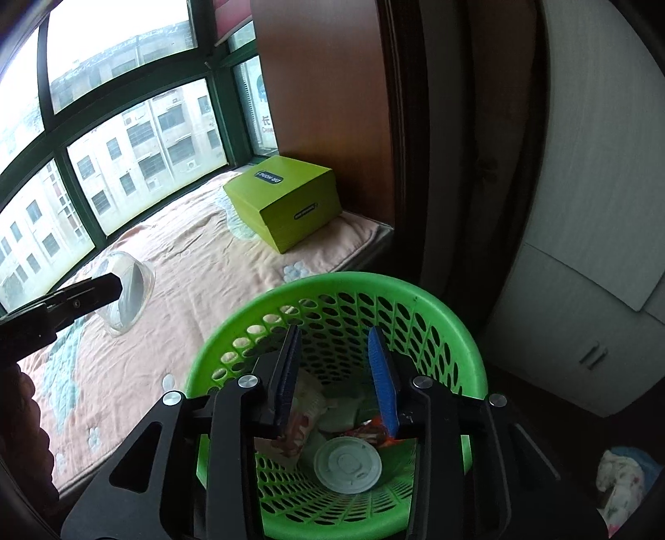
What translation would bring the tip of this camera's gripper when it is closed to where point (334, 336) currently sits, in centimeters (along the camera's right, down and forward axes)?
(-0.1, 5.4, 20.4)

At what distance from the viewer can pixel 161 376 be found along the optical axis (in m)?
0.256

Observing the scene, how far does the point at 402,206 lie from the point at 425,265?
227 mm

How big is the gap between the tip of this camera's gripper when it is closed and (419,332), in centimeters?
15.9

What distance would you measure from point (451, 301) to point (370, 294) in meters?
0.694

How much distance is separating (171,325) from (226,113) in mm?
788

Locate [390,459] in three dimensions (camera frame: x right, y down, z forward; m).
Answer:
(0.079, 0.272, 0.285)

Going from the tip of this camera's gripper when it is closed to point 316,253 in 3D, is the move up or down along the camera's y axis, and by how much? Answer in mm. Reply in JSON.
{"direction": "up", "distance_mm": 60}

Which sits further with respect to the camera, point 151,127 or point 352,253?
point 151,127

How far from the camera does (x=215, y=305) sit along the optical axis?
34.2 cm

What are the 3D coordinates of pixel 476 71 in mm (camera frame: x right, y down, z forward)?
(309, -428, 367)

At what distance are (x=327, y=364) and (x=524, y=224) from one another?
505 mm

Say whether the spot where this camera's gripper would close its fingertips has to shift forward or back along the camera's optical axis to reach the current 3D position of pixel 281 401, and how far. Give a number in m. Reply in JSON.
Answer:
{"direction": "back", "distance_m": 0.058}

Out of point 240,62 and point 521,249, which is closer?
point 521,249

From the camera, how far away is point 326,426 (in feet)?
1.097

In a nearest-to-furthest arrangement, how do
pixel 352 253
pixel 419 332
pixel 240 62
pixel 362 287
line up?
1. pixel 419 332
2. pixel 362 287
3. pixel 352 253
4. pixel 240 62

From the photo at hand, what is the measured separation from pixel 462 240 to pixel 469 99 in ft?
1.323

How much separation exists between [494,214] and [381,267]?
1.272ft

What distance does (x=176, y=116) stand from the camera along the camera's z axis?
65.4 cm

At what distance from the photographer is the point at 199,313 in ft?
1.093

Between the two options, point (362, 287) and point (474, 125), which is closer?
point (362, 287)

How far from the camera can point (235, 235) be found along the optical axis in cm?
48.1

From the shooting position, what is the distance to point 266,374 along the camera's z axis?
0.273 ft

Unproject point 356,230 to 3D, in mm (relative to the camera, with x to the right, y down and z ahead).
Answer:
(36, -61, 411)

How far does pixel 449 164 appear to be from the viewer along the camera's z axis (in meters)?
0.466

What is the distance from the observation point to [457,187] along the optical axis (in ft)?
1.850

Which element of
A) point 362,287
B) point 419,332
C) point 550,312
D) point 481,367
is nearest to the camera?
point 481,367
